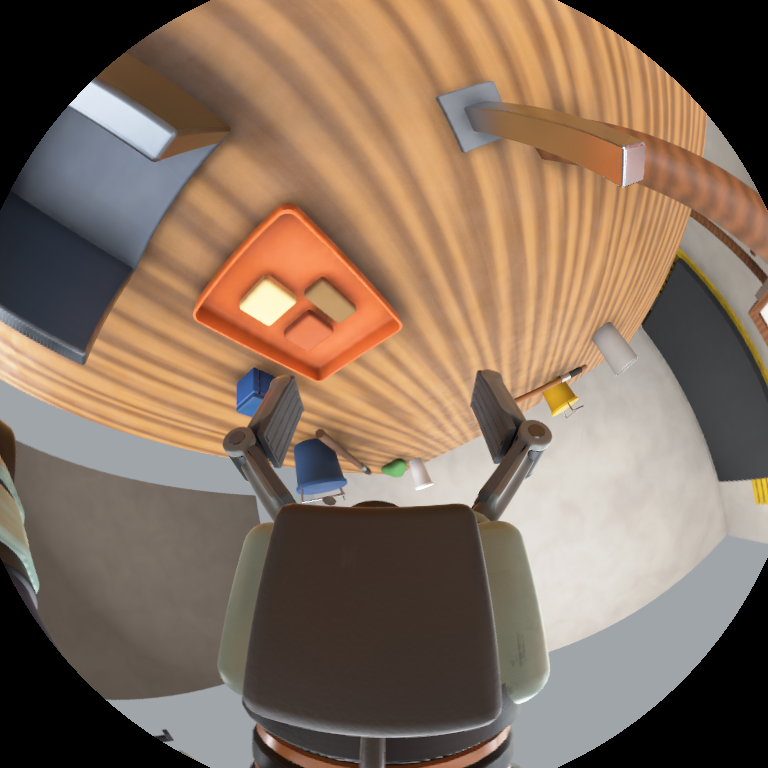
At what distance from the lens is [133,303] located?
149mm

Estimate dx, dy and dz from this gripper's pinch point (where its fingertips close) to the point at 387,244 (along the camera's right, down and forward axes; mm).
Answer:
(2, -131, 73)

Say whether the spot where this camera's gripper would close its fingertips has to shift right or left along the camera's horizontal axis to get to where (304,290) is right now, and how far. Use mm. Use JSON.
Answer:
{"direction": "left", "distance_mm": 76}

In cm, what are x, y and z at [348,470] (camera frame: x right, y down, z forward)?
(-12.2, 29.7, 83.1)

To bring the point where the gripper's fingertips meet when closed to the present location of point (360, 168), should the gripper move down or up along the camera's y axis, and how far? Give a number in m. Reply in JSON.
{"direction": "up", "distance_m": 0.165}

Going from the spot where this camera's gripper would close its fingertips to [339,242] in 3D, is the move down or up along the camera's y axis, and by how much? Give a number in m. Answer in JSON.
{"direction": "up", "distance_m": 0.126}

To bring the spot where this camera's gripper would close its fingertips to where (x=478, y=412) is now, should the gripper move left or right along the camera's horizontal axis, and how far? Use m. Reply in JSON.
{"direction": "right", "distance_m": 0.049}

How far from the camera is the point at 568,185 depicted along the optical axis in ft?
0.558

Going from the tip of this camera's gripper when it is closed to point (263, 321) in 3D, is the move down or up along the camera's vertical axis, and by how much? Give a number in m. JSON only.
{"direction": "up", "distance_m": 0.062}

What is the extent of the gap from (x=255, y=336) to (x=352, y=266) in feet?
0.416

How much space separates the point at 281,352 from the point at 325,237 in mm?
146

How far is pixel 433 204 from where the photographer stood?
0.599ft

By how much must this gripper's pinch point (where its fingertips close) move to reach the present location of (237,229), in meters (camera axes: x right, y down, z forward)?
(-0.116, -0.125, 0.014)

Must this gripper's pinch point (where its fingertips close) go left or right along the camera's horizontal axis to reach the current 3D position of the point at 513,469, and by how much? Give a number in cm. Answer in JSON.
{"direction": "right", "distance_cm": 4.3}

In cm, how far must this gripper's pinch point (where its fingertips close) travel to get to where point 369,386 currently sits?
27.4

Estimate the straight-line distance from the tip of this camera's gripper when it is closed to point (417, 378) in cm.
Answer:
30.4

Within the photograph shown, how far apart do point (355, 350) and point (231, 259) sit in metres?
0.177

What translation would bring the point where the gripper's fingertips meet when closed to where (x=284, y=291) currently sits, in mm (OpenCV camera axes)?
(-89, -85, 65)

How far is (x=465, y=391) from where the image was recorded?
0.552 metres

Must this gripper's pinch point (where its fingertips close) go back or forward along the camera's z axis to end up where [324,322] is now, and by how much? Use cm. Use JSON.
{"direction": "forward", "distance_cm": 11.6}
